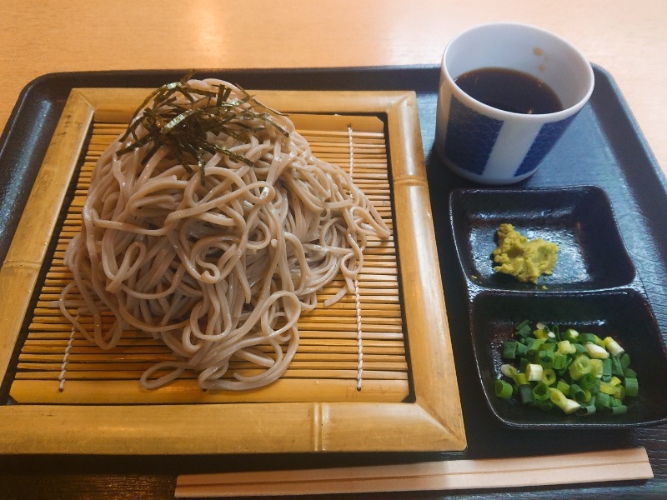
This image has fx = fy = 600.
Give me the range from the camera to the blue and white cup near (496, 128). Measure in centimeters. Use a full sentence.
The blue and white cup near (496, 128) lies at roughly 29.2 centimeters from the camera.
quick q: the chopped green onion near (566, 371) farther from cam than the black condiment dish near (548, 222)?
No
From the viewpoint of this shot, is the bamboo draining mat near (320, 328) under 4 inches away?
No
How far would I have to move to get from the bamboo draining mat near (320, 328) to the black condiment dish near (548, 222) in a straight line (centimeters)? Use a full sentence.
In the real scene, the bamboo draining mat near (320, 328) and the black condiment dish near (548, 222) are separated by 13.8 centimeters, point to point.
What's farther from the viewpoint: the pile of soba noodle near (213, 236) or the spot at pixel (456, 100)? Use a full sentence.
Of the pile of soba noodle near (213, 236) and the spot at pixel (456, 100), the more remote from the camera is the spot at pixel (456, 100).
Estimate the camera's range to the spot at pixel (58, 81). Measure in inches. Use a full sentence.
Measured from the camera, the spot at pixel (58, 81) is 14.1 inches away.
